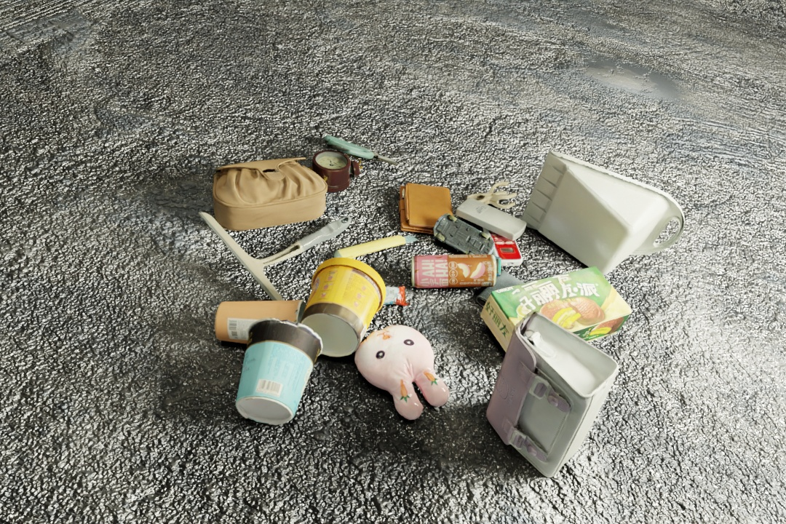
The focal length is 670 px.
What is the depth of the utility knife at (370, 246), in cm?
122.5
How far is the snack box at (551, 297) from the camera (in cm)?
112.8
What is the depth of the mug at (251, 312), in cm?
101.3
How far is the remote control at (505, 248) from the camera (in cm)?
129.9
